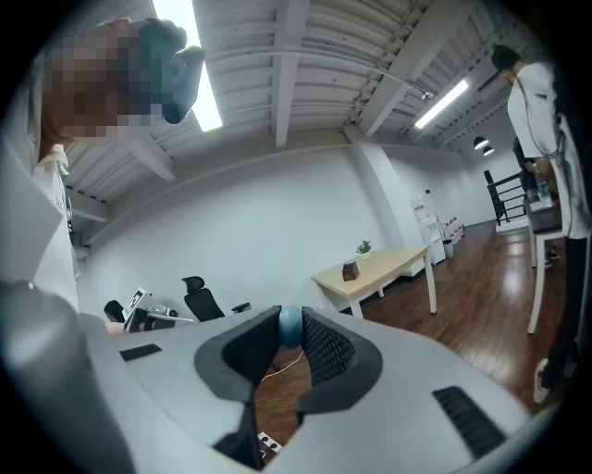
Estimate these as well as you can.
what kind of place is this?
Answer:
It's a large indoor room with white walls, a dark wood floor and an exposed ceiling with strip lights.
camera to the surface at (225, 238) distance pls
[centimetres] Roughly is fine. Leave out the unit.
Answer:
156
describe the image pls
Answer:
A fisheye view past a gripper holding a small blue round object, in a white-walled room with tables, a black office chair and a few people.
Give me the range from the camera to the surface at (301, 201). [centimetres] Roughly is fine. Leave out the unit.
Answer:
170
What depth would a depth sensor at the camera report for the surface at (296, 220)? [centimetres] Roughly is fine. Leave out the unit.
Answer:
167
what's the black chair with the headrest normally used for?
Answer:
Sitting at a desk
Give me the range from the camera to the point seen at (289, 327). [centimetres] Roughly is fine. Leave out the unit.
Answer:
9
